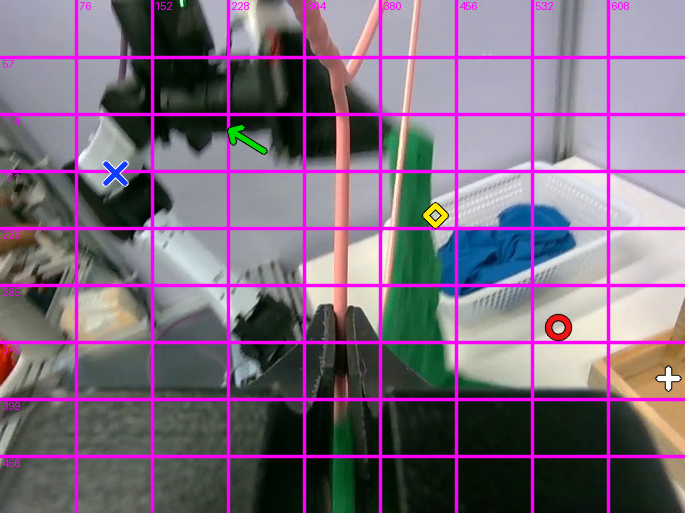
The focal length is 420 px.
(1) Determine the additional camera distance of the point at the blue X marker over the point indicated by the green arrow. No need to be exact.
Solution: 144 mm
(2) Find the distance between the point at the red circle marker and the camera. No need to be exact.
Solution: 637 mm
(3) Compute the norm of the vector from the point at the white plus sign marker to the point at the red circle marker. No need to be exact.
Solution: 147 mm
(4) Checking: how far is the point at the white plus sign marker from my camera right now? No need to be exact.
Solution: 530 mm
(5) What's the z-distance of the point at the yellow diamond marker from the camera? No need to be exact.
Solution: 804 mm
